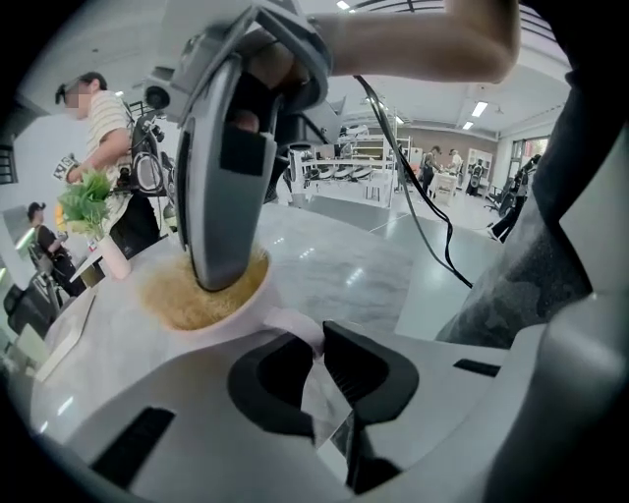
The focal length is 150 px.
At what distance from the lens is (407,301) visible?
0.173 meters

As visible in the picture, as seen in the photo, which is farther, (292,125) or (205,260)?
(292,125)

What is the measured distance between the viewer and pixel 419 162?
3.214 metres

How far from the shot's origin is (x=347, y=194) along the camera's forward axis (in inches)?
119.62

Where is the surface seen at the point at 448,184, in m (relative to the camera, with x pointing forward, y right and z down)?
(2.862, 3.396, -1.688)

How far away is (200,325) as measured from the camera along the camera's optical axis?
0.237ft

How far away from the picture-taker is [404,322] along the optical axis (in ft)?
0.487

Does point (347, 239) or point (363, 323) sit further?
point (347, 239)

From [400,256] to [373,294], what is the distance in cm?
9.7

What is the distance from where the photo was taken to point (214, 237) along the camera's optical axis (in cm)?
6.4

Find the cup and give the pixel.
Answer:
[248,315]

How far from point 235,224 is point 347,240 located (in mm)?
236

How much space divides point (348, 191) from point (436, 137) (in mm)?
3083

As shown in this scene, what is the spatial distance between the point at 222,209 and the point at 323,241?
23.2 centimetres

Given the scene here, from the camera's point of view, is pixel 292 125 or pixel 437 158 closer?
pixel 292 125

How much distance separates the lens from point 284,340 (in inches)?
2.36

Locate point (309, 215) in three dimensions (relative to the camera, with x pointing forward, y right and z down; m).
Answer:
(0.400, -0.019, -0.094)

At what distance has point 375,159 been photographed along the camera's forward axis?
2518 mm
